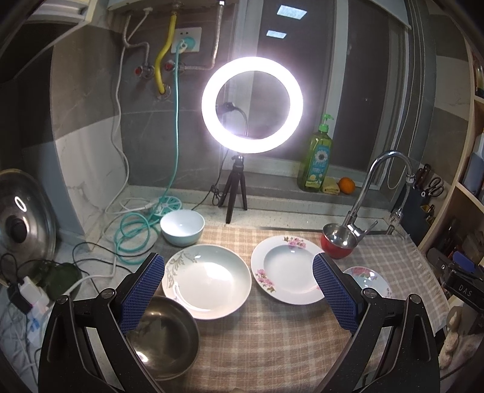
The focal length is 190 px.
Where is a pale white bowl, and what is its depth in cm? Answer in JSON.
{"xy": [182, 227], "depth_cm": 46.0}
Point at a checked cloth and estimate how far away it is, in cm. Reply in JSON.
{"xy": [272, 332], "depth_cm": 27.9}
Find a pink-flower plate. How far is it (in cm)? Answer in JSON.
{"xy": [287, 269], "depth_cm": 41.1}
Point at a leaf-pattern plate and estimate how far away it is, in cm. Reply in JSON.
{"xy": [209, 281], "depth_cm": 36.3}
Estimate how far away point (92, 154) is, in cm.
39.3
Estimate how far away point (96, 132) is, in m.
0.389
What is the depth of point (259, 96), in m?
0.583
